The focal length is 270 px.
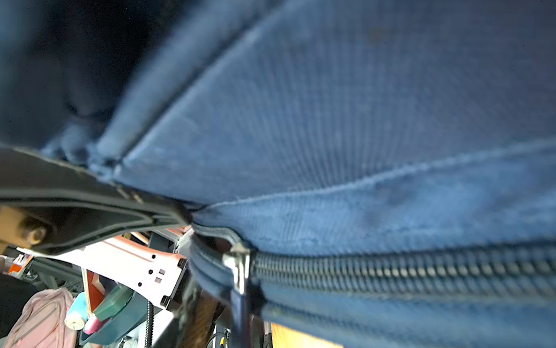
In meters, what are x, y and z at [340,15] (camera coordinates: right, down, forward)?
(0.009, -0.021, 0.037)

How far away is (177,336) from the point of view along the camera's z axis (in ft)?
0.240

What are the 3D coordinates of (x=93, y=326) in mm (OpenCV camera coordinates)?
(-416, 318, 646)

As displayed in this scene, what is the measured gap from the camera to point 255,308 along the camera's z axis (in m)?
0.095

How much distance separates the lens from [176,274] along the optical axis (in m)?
0.389

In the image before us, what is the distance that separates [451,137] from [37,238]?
0.145 m

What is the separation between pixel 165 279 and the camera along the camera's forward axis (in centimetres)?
38.3

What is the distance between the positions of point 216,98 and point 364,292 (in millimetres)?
53

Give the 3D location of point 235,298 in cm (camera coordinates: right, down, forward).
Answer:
(-1.4, 3.7, 9.3)

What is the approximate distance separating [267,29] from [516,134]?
40 millimetres

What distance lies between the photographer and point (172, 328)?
0.077 m

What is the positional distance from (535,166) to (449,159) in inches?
0.44

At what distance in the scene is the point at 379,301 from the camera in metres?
0.065

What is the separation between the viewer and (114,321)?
65.7 cm

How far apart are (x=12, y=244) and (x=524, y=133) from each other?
164mm

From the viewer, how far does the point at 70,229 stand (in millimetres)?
115

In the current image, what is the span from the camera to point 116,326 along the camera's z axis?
668 mm
